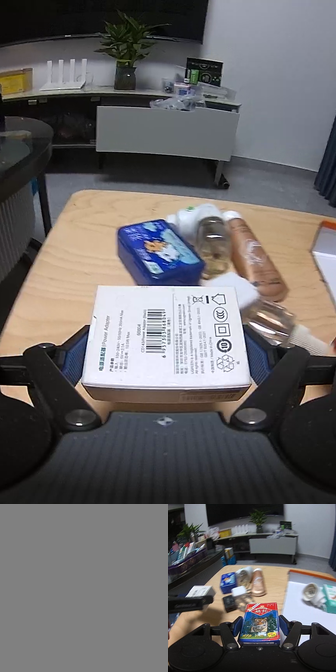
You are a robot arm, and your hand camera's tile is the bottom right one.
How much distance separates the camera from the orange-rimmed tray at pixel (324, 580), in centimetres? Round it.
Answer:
27
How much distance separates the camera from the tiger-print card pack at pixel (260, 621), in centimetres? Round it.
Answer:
13
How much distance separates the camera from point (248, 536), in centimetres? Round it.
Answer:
124
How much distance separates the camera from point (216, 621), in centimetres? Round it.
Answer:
23
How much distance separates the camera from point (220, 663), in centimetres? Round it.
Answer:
4
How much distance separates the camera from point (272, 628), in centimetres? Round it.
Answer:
11
